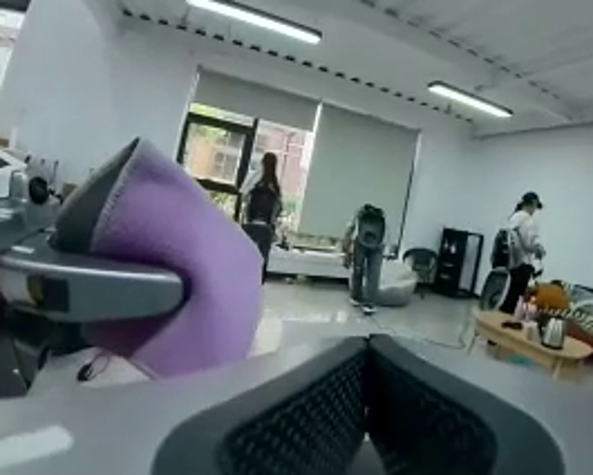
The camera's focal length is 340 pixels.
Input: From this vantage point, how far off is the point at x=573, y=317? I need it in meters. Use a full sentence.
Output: Seen from the camera, the point at x=573, y=317 lies at a depth of 2.80 m.
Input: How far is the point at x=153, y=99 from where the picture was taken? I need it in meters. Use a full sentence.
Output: Measured from the camera, the point at x=153, y=99 is 4.07 m away.
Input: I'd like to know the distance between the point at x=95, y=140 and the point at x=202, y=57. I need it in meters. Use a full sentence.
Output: Measured in 3D, the distance from the point at x=95, y=140 to the point at x=202, y=57 is 1.73 m.
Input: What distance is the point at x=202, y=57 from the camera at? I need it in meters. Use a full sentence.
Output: Looking through the camera, the point at x=202, y=57 is about 4.03 m away.
